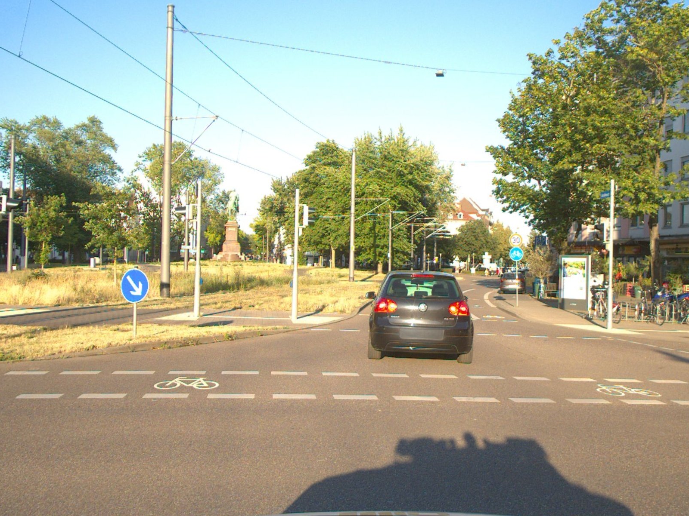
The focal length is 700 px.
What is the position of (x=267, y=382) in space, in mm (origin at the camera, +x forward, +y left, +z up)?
(8684, 955, -1482)

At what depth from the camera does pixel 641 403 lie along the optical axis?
8.16m

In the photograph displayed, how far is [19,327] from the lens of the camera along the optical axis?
15.1 metres

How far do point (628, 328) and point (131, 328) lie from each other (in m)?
14.5

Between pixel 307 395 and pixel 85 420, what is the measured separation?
7.94 feet

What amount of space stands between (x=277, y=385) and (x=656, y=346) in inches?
423

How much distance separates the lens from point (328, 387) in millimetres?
8571

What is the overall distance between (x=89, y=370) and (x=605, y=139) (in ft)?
80.1

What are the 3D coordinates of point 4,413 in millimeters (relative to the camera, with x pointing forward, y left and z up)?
(6765, 3269, -1428)

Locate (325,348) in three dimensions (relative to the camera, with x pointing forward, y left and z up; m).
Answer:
(12.55, 0.33, -1.56)

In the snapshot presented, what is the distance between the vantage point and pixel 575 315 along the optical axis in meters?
25.3

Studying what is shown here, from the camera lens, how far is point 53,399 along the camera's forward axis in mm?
7490

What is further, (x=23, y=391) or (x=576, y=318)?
(x=576, y=318)

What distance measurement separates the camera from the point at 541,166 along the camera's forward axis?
125ft

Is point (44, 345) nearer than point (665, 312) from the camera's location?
Yes

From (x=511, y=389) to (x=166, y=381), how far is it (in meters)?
4.36

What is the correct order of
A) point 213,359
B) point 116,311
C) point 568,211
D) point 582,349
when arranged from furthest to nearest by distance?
point 568,211 → point 116,311 → point 582,349 → point 213,359

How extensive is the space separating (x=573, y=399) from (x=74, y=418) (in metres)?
5.47

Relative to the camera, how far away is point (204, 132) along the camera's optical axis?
28.2 m

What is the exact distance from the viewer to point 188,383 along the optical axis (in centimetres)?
862

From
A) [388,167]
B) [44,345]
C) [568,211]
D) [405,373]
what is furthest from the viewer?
[388,167]

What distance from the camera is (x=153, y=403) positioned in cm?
738

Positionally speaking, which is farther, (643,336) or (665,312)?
(665,312)
